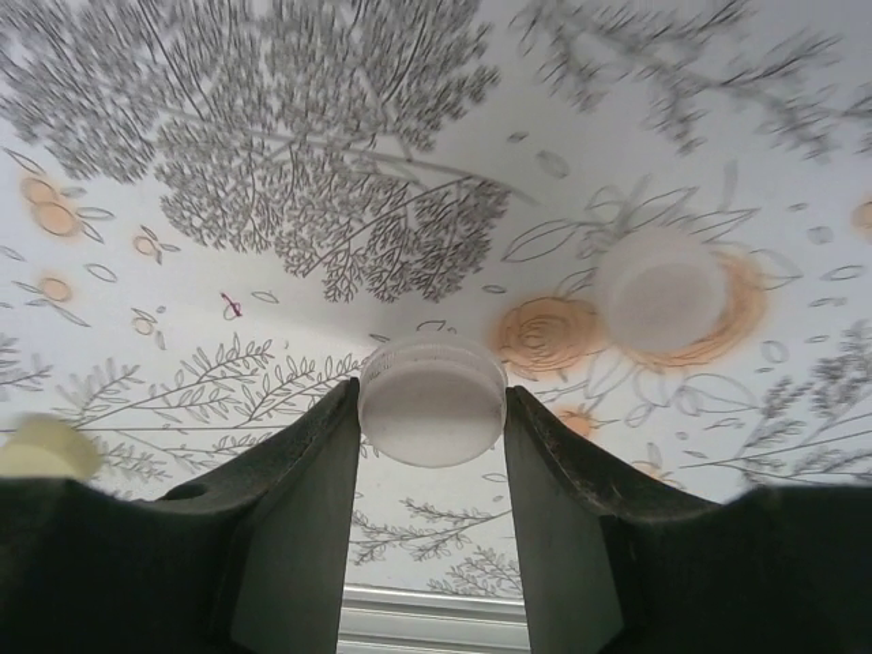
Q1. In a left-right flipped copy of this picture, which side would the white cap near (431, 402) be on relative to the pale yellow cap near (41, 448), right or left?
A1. left

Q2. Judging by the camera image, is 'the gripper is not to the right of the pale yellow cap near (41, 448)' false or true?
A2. false

